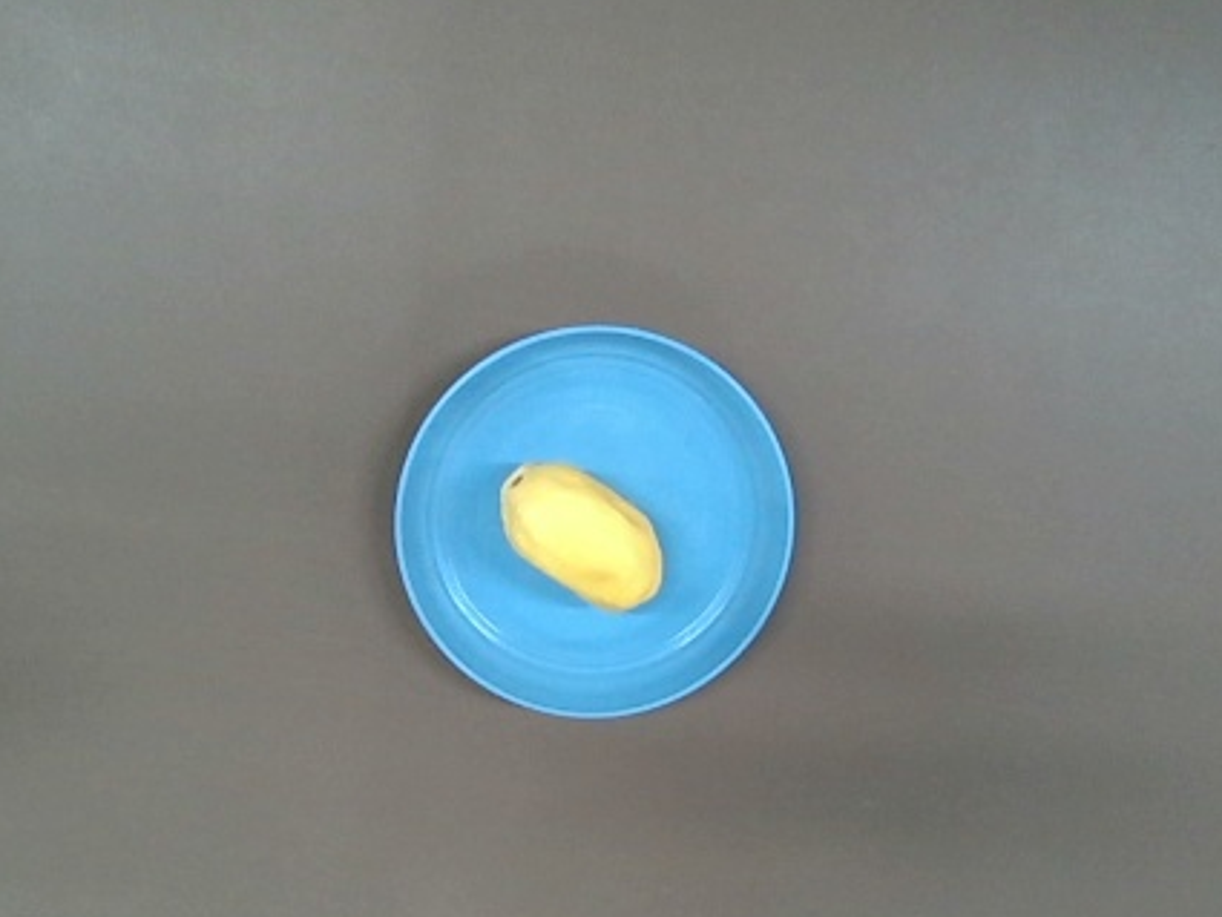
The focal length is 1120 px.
Relative to the camera, the plate sits at a depth of 557 millimeters.
The physical length of the yellow potato comes to roughly 87 millimeters.
The camera is separated from the yellow potato by 515 millimeters.
The plate is roughly 199 millimeters across.
